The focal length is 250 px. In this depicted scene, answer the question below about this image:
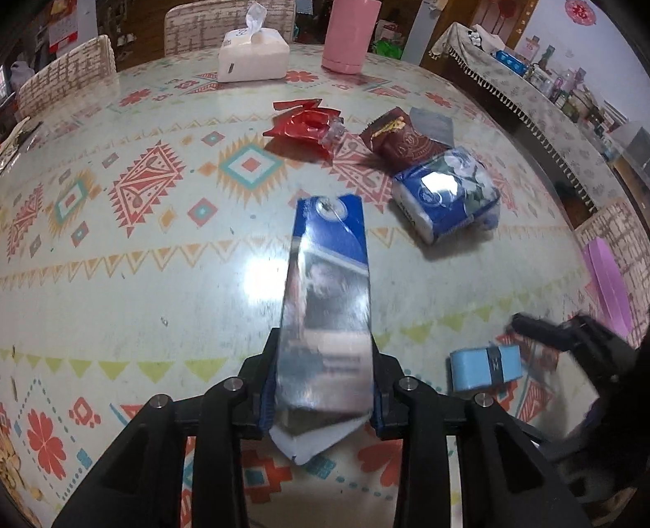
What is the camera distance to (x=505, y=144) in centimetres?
33.6

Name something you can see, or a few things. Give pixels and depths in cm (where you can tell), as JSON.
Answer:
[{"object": "flattened blue milk carton", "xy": [327, 292], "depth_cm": 9.4}, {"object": "red wrapper", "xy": [306, 127], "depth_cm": 19.9}, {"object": "pink bottle", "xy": [349, 32]}, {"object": "brown wrapper", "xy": [405, 139], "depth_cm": 18.6}, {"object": "blue tissue pack", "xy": [445, 197], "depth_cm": 16.0}, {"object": "patterned table", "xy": [116, 251], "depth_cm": 13.1}]

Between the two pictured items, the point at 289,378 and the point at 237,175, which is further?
the point at 237,175

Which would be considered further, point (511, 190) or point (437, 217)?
point (511, 190)

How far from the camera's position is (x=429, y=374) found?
0.434 ft

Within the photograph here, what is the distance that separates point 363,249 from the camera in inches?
4.14

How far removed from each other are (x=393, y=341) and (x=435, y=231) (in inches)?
3.08

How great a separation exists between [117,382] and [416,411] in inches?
5.92

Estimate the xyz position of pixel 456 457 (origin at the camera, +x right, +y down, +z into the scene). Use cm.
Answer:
(8.2, 11.9, 10.7)

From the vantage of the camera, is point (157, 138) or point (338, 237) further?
point (157, 138)

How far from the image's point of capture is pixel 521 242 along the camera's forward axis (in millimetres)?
209

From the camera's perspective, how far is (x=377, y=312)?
5.75 inches

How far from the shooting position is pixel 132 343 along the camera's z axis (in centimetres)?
10.9

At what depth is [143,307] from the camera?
0.120 metres

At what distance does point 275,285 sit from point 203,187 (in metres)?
0.096

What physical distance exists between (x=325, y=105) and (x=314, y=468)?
0.326 metres

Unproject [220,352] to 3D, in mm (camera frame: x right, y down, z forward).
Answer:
(-55, 46, 119)

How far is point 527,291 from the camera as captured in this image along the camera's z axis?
179 mm
